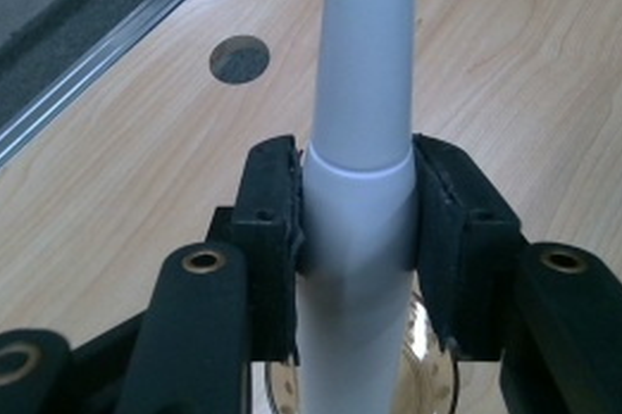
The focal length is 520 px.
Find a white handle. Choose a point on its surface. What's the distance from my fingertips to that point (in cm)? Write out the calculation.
Where the fingertips would meet: pixel (344, 184), depth ≈ 11.4 cm
White handle: pixel (363, 210), depth ≈ 9.0 cm
Forward = object depth - fingertip depth = 9.0 - 11.4 = -2.4 cm
Right of the fingertips ≈ 0.1 cm
Down from the fingertips ≈ 0.3 cm
Straight-line distance = sqrt(forward^2 + right^2 + down^2) = sqrt((-2.4)^2 + 0.1^2 + 0.3^2) = 2.4 cm
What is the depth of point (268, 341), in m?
0.080
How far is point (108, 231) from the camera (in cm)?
35.4
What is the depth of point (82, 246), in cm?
35.1
